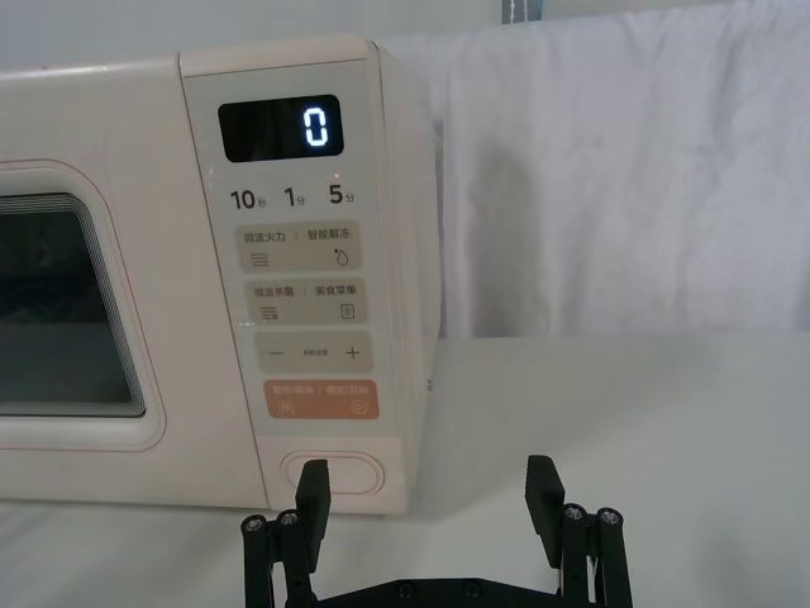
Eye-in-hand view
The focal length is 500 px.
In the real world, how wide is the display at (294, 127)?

23 mm, roughly.

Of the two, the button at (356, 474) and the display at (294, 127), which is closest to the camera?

The display is closer.

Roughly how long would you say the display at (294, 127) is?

Around 51 mm, longest side.

